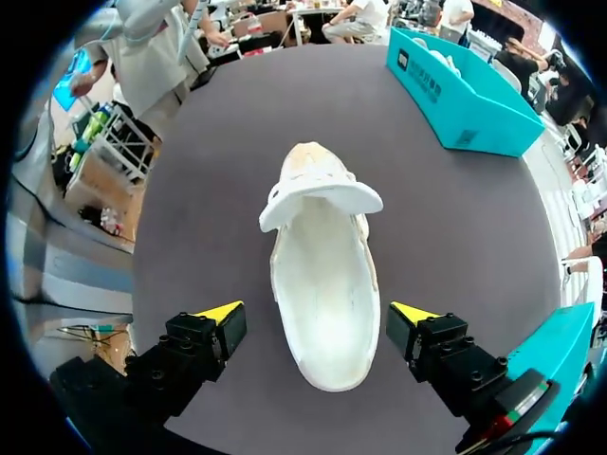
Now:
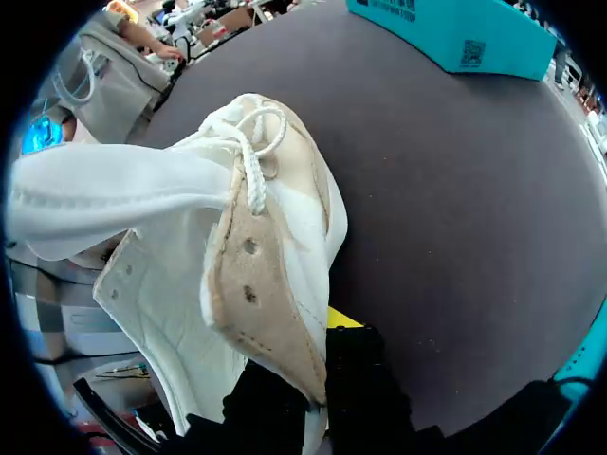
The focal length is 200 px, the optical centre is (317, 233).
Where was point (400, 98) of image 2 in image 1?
[408, 161]
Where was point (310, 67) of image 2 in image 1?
[352, 115]
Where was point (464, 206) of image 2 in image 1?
[429, 235]
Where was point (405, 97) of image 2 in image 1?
[411, 161]
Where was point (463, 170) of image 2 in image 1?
[433, 215]
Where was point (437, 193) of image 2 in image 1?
[415, 225]
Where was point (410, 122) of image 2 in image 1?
[409, 180]
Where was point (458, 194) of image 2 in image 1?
[427, 228]
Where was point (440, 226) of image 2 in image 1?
[414, 243]
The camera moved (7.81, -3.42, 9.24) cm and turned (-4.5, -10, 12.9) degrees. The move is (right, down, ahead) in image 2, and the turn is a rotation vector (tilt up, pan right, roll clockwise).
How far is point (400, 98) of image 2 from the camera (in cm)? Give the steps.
Match in image 1: (408, 161)
Lens distortion: too large to triangulate
Estimated depth ≈ 16.3 cm
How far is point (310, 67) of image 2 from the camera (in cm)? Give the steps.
Match in image 1: (352, 115)
Lens distortion: too large to triangulate
Estimated depth ≈ 21.0 cm
